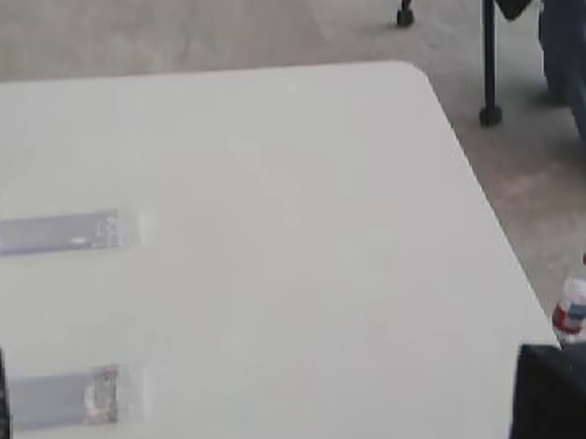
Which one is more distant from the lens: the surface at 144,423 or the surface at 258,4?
The surface at 258,4
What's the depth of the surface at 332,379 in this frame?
1.7 feet
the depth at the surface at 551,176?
6.5 feet
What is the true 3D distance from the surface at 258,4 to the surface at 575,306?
4.9 feet
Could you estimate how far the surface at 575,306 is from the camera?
5.2 feet
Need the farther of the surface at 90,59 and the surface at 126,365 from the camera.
The surface at 90,59
